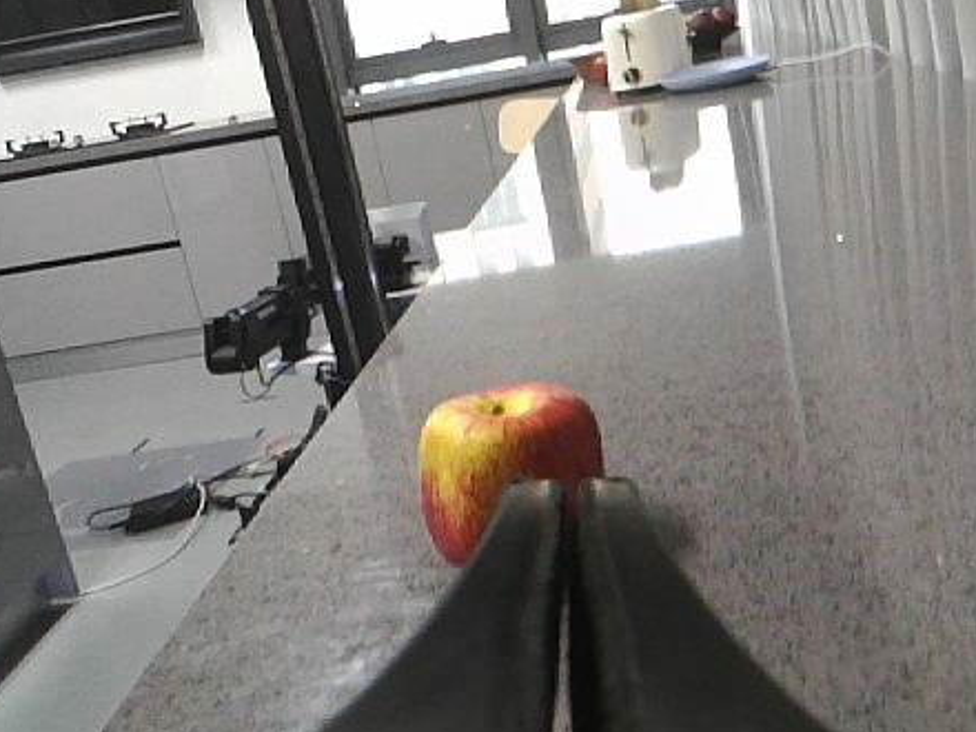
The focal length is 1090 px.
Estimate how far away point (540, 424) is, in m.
0.398
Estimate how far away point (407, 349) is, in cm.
76.0
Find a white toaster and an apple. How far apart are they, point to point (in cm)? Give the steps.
White toaster: at (644, 43), depth ≈ 232.4 cm
Apple: at (486, 440), depth ≈ 39.3 cm
Difference across the image ≈ 59.9 cm
Depth difference = 232.4 - 39.3 = 193.1 cm
Total distance = √(difference across the image² + depth difference²) = √(59.9² + 193.1²) = 202.2 cm
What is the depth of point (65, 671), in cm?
214.9
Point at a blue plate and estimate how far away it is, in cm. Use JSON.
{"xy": [697, 74], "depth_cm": 219.5}
